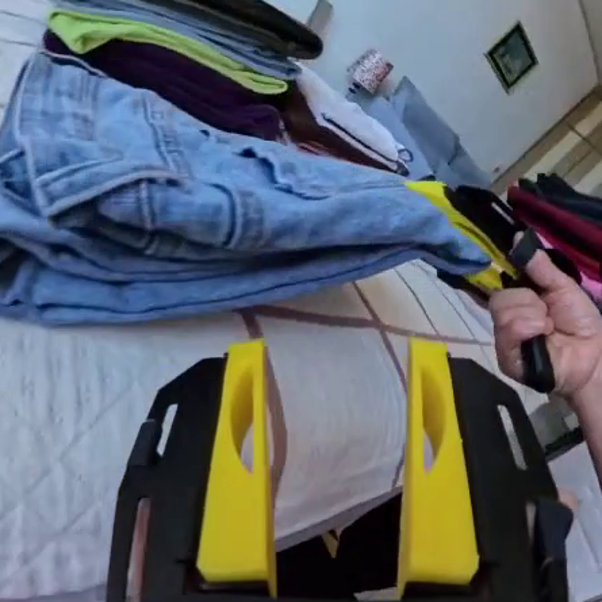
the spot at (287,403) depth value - 23.4 cm
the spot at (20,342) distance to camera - 14.5 cm
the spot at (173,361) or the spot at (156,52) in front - The spot at (173,361)
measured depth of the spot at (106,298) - 17.8 cm
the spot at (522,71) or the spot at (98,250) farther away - The spot at (522,71)
